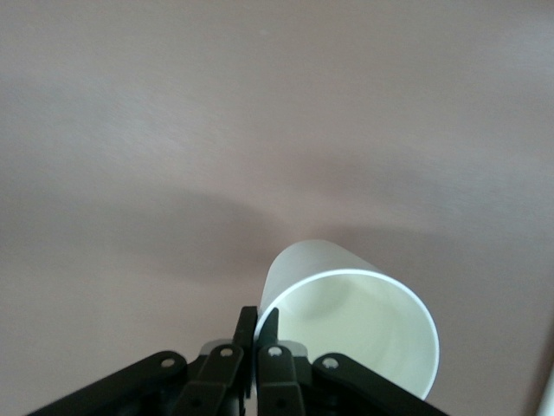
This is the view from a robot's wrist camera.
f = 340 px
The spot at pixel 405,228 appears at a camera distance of 28.4 cm.
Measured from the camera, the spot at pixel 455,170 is 27.7 cm away.
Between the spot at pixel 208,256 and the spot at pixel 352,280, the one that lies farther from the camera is the spot at pixel 208,256.
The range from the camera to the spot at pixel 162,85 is 26.0 cm.
